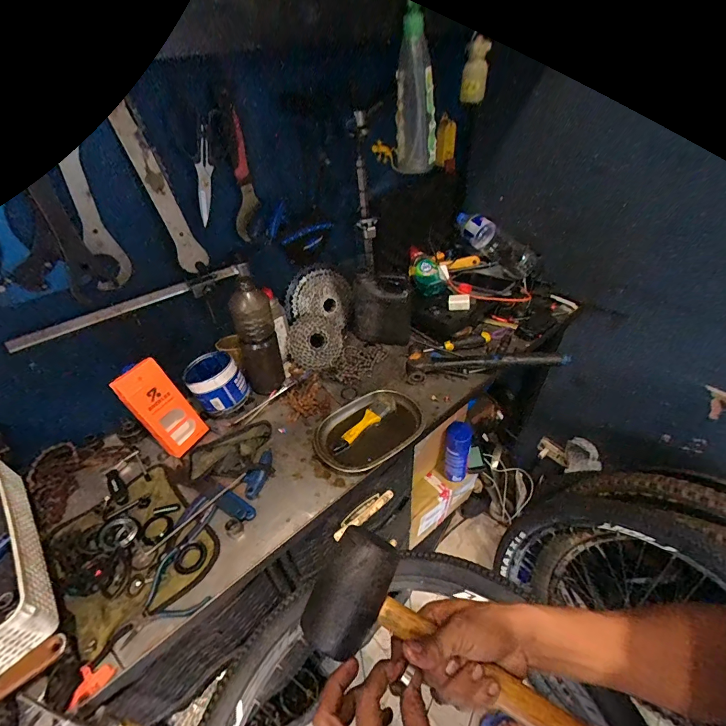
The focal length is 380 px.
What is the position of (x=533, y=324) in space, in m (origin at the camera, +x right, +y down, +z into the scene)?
(0.424, -0.095, 0.936)

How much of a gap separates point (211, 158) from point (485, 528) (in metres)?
1.41

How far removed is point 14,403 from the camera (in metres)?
0.60

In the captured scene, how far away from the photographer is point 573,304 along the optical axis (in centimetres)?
100.1

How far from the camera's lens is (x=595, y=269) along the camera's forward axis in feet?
3.33

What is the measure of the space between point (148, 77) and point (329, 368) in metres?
0.58

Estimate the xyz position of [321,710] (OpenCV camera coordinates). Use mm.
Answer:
(-35, 297, 321)

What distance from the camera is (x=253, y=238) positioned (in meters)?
0.73

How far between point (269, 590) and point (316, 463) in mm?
228

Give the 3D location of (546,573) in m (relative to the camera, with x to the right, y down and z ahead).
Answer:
(0.525, 0.602, 1.077)

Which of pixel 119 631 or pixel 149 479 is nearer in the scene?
pixel 119 631

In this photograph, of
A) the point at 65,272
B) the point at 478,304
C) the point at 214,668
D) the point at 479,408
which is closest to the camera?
the point at 65,272

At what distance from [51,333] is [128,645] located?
46.3cm

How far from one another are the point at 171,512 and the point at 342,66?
752mm

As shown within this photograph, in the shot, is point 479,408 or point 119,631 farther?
point 479,408

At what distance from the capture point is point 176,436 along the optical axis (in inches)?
27.63

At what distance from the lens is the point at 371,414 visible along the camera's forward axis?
0.75 metres

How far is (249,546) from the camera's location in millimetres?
582

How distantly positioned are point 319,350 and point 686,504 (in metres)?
0.88

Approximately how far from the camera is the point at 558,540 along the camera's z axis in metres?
1.00

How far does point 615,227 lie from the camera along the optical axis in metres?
0.82

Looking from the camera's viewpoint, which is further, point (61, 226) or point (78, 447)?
point (78, 447)

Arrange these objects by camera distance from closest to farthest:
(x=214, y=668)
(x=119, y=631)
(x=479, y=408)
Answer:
(x=119, y=631)
(x=214, y=668)
(x=479, y=408)
